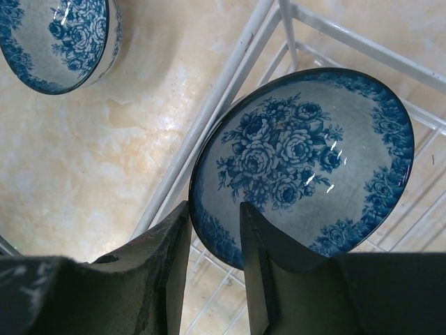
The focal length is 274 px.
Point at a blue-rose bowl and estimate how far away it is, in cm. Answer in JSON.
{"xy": [299, 154], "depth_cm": 16.3}
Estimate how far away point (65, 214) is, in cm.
32.4
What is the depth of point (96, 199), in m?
0.306
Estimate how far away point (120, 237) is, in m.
0.304
